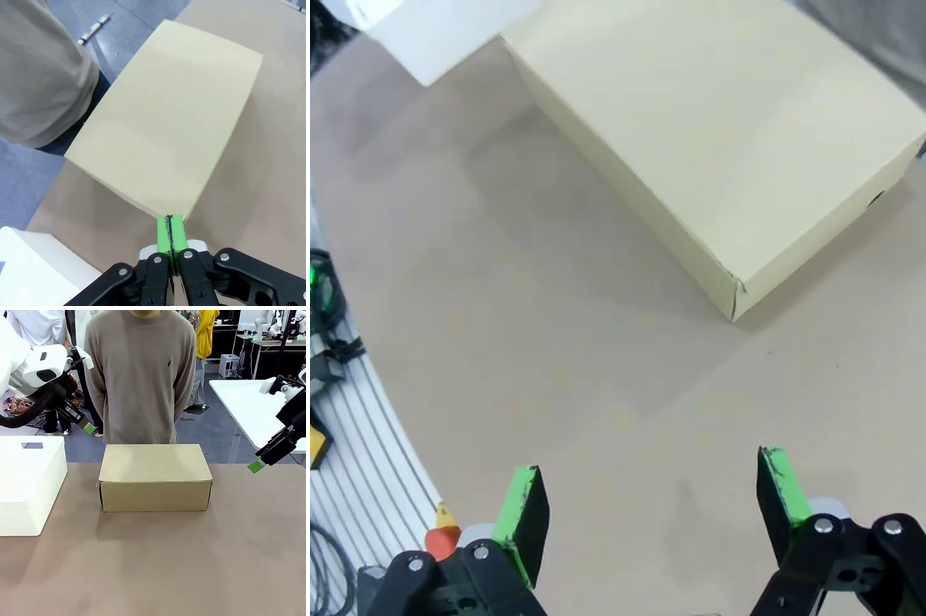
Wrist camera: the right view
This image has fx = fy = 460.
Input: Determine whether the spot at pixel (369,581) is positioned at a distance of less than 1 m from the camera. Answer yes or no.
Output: Yes.
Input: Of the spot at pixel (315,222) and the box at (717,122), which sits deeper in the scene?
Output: The spot at pixel (315,222).
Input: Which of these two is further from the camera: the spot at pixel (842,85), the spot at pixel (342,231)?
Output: The spot at pixel (342,231).
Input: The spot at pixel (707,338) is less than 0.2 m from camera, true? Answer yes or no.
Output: No.
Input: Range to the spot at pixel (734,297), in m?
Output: 0.322 m.
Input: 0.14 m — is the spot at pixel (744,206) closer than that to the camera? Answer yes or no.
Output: No.
